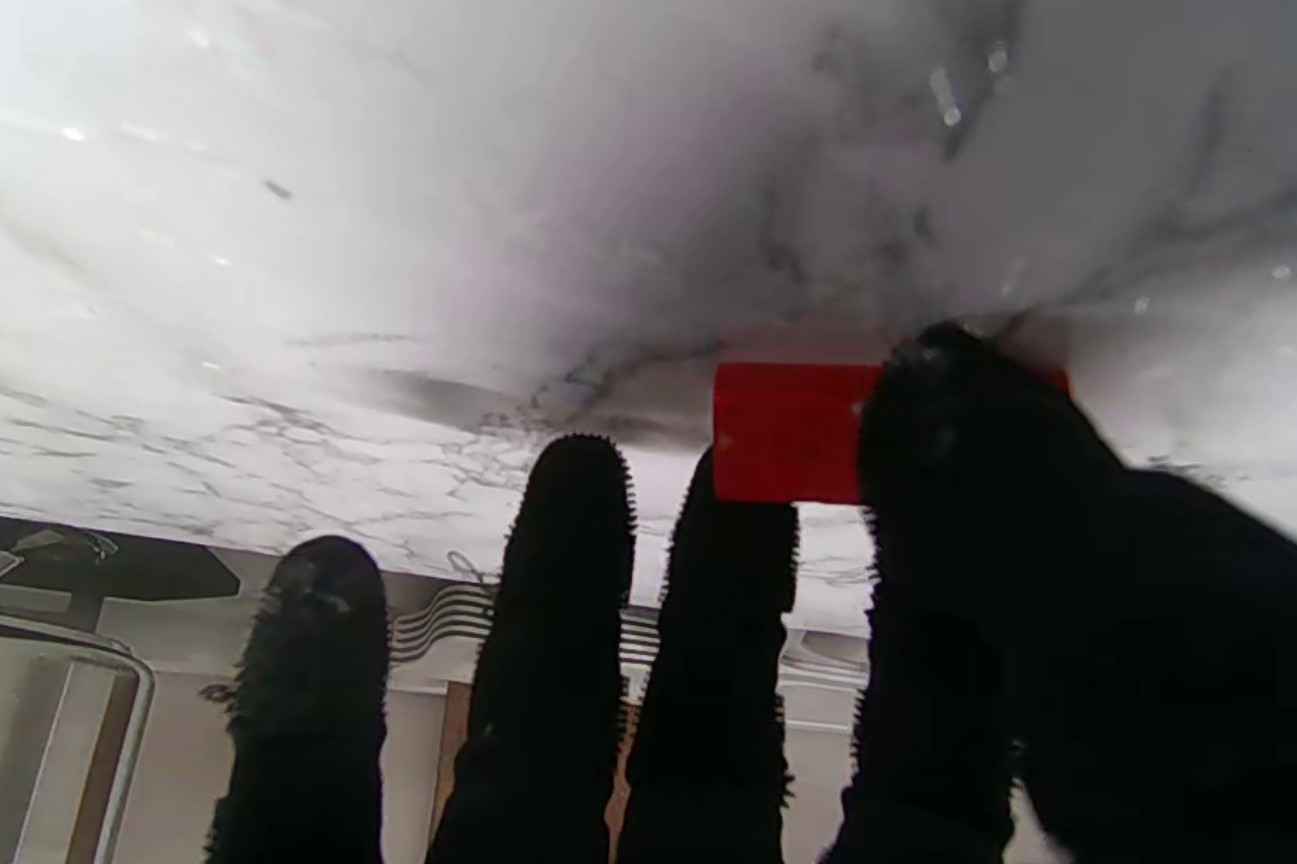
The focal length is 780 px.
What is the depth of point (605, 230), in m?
0.075
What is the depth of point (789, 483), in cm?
10.0
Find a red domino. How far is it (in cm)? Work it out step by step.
Pixel: (786, 431)
Opposite edges: (792, 502), (797, 364)
Size in the image = sqrt((797 - 792)^2 + (502 - 364)^2) = 138 px
True size ≈ 1.8 cm
Distance = focal length * true size / size in the image = 780 * 1.8 / 138 = 10.2 cm
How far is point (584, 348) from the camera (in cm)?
10.3
